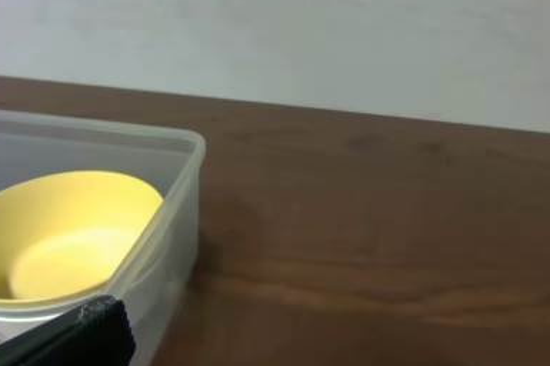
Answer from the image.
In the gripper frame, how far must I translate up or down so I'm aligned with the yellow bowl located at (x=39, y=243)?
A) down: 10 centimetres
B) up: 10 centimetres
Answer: A
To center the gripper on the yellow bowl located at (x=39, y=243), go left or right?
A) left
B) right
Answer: A
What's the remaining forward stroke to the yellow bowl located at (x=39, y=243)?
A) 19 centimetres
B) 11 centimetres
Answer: A
